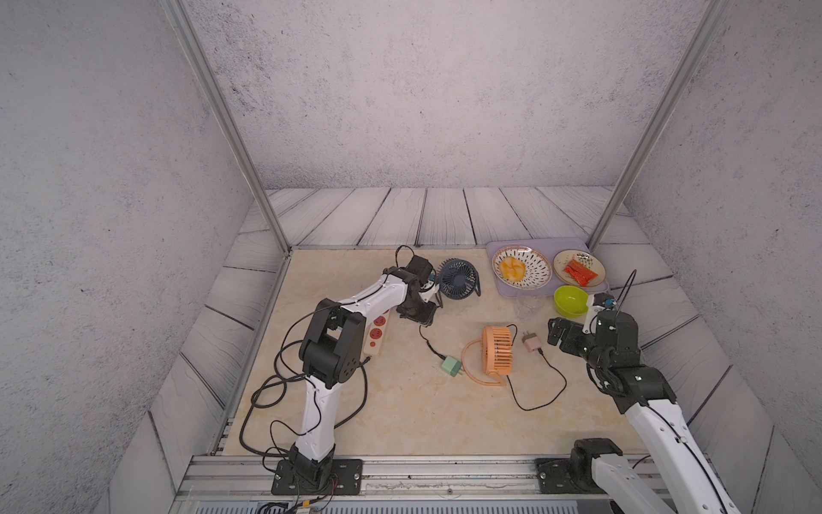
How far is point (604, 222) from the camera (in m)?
1.156
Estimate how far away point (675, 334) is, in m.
0.874
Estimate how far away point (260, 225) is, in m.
1.114
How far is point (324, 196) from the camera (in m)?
1.106
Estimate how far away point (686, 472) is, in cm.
43.4
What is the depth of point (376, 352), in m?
0.934
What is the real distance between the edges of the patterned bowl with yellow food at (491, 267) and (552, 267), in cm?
21.0
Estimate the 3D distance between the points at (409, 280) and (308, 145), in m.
0.558
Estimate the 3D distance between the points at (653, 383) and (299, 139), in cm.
102.4
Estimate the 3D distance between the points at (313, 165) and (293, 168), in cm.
6.5
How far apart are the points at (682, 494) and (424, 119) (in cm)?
93.2
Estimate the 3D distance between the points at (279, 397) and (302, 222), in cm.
61.3
